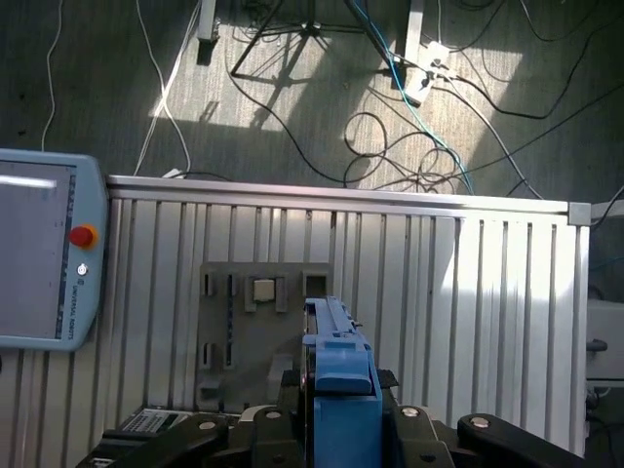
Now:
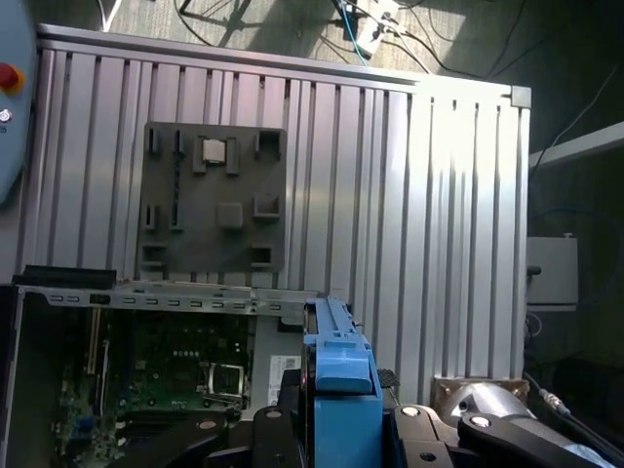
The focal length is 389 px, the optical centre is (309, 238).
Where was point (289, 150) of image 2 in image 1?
[335, 281]
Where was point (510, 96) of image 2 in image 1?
[567, 213]
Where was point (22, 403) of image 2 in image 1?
out of view
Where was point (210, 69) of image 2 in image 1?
[259, 207]
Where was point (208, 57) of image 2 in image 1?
[257, 193]
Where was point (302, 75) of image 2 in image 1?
[348, 206]
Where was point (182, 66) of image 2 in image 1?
[233, 205]
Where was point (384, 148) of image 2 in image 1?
[431, 276]
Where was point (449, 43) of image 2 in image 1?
[505, 84]
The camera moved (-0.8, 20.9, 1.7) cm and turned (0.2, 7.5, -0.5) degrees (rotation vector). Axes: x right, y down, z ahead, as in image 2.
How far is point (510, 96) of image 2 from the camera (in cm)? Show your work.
Match in image 1: (567, 213)
Lens distortion: small
With the camera's turn undone = (567, 213) rotated by (-0.2, -7.5, 0.5) degrees = (499, 218)
Shift in y = 218 - 96 = 122 px
Pixels from centre = 218 - 238 = -20 px
Depth = (focal length * move down - pixels from centre * move ahead) / shift = (389 * 20.9 - (-20) * 1.7) / 122 = (8130.1 - (-34)) / 122 = 8164.1 / 122 = 66.9 cm
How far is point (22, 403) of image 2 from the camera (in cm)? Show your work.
Match in image 1: out of view, so can't triangulate
Depth by eye ~ 40.2 cm
